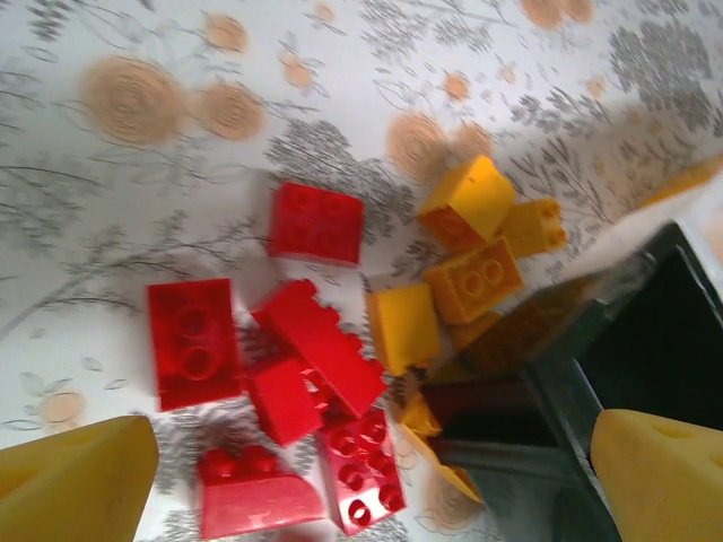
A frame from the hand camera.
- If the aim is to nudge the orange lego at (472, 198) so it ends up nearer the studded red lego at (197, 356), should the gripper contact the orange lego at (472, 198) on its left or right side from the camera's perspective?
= right
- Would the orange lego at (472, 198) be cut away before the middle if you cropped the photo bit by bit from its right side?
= yes
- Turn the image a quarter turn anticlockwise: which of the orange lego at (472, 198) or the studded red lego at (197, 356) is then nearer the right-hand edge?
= the studded red lego
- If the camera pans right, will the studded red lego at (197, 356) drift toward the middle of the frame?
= no
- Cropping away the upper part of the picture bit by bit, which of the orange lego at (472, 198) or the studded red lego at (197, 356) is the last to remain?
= the studded red lego
